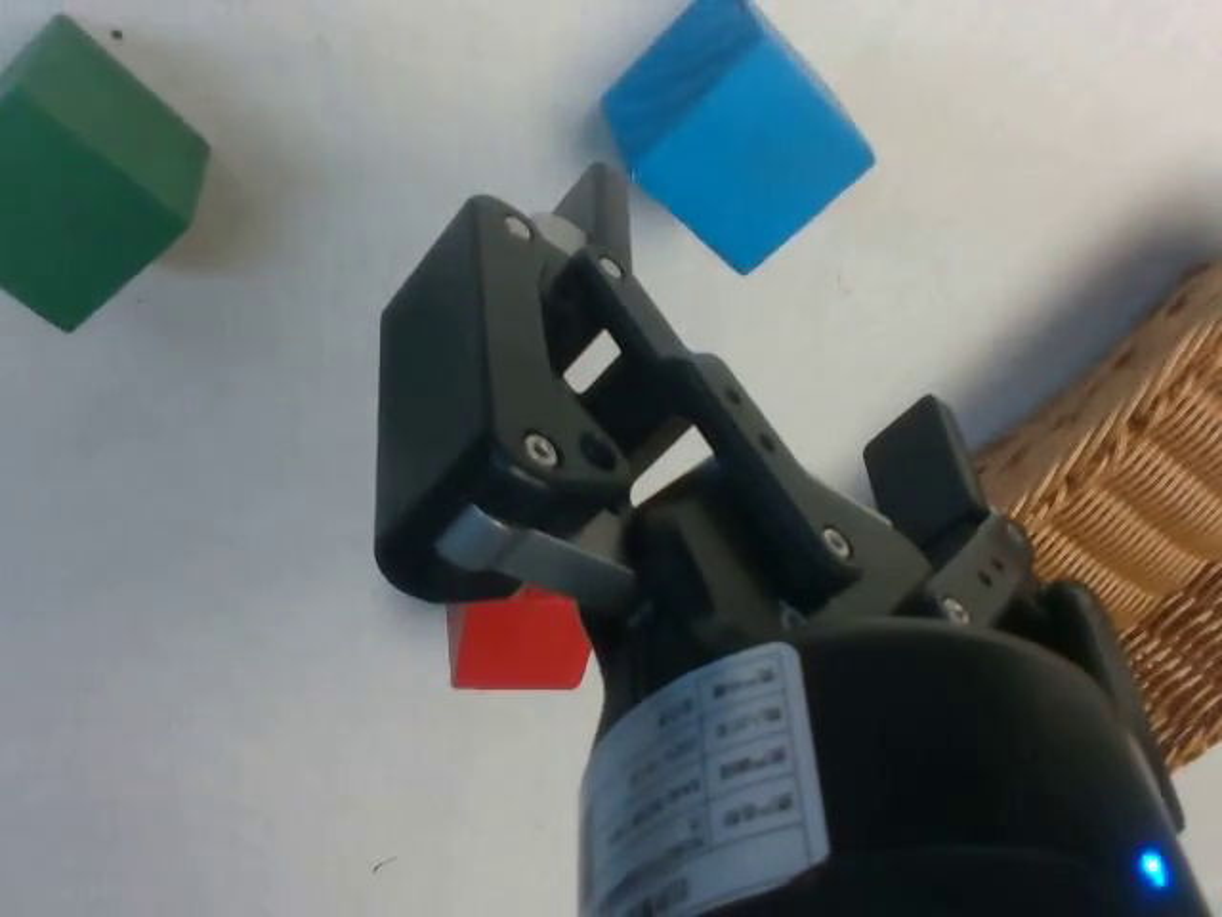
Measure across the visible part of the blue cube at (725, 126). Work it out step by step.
Real size ≈ 6.7 cm
Endpoints: (652, 46), (809, 218)
Size in pixels = sqrt((809 - 652)^2 + (218 - 46)^2) = 233 px
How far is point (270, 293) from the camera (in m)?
0.368
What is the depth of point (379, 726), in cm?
51.1
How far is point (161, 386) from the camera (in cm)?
38.4
